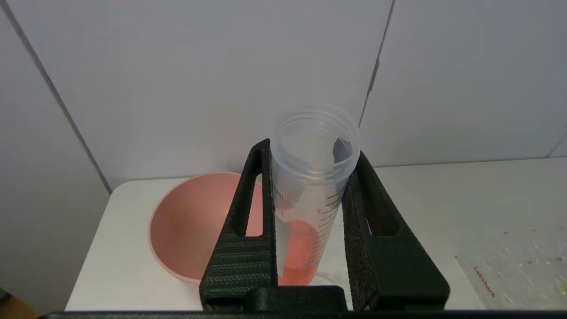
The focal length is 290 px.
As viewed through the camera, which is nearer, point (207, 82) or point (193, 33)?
point (193, 33)

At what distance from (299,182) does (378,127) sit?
1.236ft

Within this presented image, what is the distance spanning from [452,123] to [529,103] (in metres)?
0.121

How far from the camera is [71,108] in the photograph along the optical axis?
1.184ft

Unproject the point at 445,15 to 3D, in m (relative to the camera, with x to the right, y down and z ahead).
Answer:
(0.197, -0.169, 0.338)

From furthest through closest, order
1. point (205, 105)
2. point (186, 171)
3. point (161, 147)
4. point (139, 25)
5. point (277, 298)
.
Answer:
point (186, 171), point (161, 147), point (205, 105), point (139, 25), point (277, 298)

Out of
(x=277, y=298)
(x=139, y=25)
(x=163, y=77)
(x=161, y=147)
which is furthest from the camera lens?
(x=161, y=147)

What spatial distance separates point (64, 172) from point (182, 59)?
0.279 meters

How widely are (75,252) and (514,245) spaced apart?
807 mm

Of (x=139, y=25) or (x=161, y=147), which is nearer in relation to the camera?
(x=139, y=25)

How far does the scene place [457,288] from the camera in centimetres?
36.0

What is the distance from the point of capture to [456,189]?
477 millimetres

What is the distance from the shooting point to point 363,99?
407 mm

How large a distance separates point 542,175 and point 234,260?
646 millimetres

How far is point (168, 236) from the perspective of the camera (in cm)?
34.7

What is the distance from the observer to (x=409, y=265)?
0.069 metres

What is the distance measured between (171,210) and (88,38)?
21.4 cm

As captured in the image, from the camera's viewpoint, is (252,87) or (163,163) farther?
(163,163)

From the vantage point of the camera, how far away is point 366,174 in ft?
0.343

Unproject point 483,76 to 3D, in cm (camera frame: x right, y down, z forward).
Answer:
(28.8, -11.5, 40.2)

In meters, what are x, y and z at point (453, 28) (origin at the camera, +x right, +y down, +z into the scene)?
(0.213, -0.159, 0.349)

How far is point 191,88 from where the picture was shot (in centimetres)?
36.1

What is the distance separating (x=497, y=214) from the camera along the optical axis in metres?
0.443
